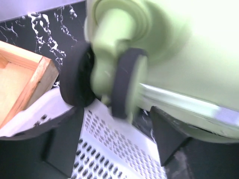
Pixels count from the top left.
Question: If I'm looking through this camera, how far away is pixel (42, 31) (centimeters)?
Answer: 32.3 centimeters

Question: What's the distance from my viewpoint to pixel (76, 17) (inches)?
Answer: 13.8 inches

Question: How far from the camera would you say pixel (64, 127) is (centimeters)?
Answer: 9.5 centimeters

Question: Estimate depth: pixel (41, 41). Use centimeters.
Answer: 31.4 centimeters

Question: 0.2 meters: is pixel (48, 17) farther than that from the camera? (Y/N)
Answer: Y

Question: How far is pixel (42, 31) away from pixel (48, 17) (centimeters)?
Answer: 4.4 centimeters

